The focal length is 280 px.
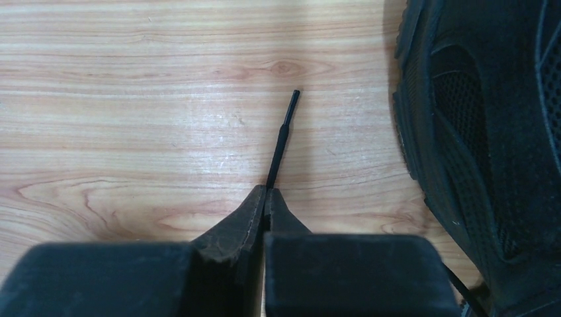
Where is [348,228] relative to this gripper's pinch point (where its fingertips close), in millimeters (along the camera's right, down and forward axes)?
(45, 21, 7)

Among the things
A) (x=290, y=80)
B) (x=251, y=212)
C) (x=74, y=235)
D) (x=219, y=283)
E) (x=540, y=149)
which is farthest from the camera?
(x=74, y=235)

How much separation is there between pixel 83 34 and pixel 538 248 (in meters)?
0.189

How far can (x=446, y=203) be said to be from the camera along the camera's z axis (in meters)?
0.111

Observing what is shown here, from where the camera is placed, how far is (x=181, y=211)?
16.0cm

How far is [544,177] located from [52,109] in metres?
0.199

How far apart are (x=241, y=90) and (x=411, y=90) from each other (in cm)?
7.3

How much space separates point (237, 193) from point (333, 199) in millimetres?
51

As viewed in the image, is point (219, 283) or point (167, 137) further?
point (167, 137)

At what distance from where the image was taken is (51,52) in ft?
0.434

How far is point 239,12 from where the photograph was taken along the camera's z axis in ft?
0.395

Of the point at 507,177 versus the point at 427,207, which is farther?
the point at 427,207

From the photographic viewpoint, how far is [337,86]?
0.423 feet

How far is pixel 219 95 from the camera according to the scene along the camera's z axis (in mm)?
134

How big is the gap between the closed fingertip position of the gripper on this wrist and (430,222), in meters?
0.090

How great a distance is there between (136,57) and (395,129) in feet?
0.412

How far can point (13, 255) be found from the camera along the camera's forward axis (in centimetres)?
18.2

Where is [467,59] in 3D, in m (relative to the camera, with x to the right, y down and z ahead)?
(0.054, -0.028, 0.081)

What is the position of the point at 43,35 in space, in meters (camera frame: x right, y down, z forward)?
(-0.108, -0.056, 0.130)

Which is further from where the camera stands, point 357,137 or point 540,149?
point 357,137

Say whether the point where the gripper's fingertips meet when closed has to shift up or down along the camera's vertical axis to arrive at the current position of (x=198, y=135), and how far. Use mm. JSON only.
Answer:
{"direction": "up", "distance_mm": 29}

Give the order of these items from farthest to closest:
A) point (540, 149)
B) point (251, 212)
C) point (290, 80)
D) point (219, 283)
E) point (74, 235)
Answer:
point (74, 235) > point (290, 80) > point (251, 212) > point (540, 149) > point (219, 283)

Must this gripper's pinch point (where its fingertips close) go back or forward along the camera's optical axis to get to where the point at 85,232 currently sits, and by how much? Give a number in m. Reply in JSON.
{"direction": "forward", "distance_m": 0.021}

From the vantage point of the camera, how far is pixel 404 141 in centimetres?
12.9

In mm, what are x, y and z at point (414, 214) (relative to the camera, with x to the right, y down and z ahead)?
(73, 31, 150)

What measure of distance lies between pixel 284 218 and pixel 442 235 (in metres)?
0.107

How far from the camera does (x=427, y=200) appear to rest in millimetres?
141
